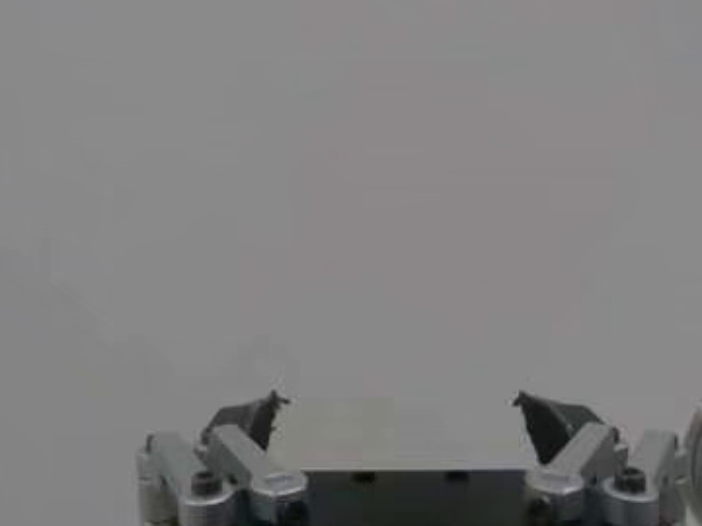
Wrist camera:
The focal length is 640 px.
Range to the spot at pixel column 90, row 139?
~56.1 centimeters.
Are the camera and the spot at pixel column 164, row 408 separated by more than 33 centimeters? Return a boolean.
True
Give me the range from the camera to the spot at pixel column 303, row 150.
~55.5 centimeters.
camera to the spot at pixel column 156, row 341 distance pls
~57.4 centimeters.
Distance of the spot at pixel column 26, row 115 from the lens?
~56.2 centimeters.
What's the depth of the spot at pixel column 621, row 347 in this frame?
~57.2 centimeters.
